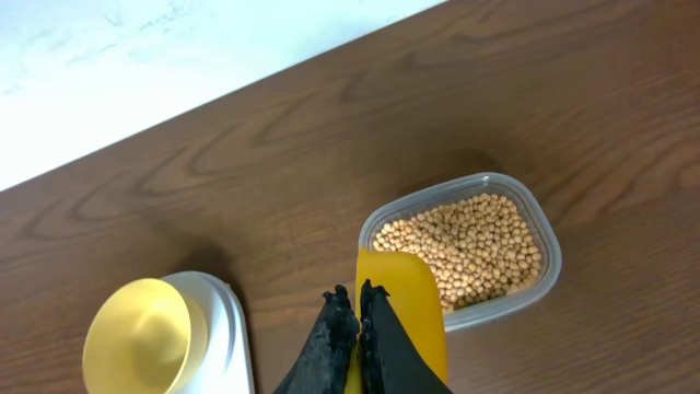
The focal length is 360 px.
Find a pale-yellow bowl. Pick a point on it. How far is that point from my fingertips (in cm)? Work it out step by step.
Where the fingertips would meet: pixel (345, 325), depth: about 9.5 cm
Pale-yellow bowl: pixel (144, 340), depth: about 37.7 cm
Ahead = object depth - fingertip depth = 37.7 - 9.5 = 28.2 cm
Right of the fingertips: about -21.6 cm
Down from the fingertips: about 12.1 cm
Distance = sqrt(ahead^2 + right^2 + down^2) = sqrt(28.2^2 + (-21.6)^2 + 12.1^2) = 37.5 cm
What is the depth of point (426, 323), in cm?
10.7
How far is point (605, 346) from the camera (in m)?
0.309
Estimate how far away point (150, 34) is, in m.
0.428
